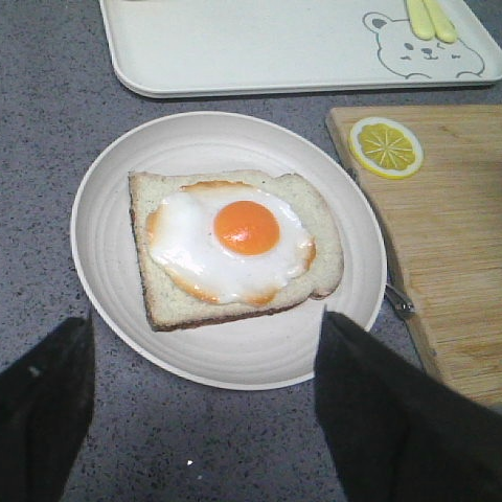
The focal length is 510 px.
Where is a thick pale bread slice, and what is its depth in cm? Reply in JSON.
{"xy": [172, 307], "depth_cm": 29.3}
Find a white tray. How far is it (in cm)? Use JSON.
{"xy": [174, 47], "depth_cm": 44.1}
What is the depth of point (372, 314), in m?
0.304
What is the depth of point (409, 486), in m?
0.077
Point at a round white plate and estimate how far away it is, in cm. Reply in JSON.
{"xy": [259, 352], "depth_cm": 30.2}
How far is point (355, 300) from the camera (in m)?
0.324
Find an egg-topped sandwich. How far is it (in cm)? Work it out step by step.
Location: (236, 245)
Endpoints: (137, 253), (333, 222)
Size in pixels = √((333 − 137)² + (253 − 222)²) = 198 px
Actual size ≈ 13.3 cm
Distance = focal length × actual size / size in pixels = 510 × 13.3 / 198 = 34.3 cm
